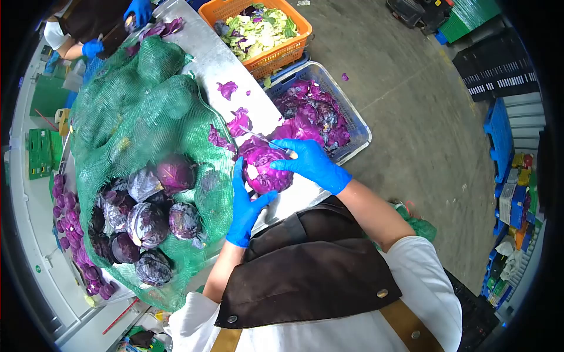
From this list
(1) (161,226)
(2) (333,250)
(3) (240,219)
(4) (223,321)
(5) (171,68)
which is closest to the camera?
(4) (223,321)

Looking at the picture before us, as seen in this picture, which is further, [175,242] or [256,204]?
[175,242]

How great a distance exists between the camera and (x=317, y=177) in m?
0.357

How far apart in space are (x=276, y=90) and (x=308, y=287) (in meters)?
1.069

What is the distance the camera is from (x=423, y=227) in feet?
2.585

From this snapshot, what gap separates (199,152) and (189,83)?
7.98 inches

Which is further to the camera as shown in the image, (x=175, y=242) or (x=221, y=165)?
(x=175, y=242)

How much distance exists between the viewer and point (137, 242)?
34.5 cm

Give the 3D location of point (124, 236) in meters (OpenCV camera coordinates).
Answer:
(-0.533, 0.226, 0.441)

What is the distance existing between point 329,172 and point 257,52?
754 millimetres

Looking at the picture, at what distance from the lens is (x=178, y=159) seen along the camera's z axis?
43.6 centimetres

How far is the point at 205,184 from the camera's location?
492mm

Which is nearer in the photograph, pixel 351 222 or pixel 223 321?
pixel 223 321

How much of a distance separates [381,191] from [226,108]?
125.9 cm

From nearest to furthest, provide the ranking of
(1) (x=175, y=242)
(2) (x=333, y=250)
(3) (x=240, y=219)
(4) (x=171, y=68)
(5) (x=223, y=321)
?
(5) (x=223, y=321), (2) (x=333, y=250), (3) (x=240, y=219), (4) (x=171, y=68), (1) (x=175, y=242)

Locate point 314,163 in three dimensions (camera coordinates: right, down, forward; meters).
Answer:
(0.077, -0.018, 0.352)

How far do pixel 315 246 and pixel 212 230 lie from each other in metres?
0.329

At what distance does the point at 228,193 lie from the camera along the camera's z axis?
1.598 feet

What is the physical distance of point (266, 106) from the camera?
0.492 meters

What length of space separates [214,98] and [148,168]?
0.991 ft

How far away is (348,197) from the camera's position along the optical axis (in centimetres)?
33.5

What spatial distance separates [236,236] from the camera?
35.2 cm

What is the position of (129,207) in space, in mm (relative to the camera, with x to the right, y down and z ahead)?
(-433, 104, 399)
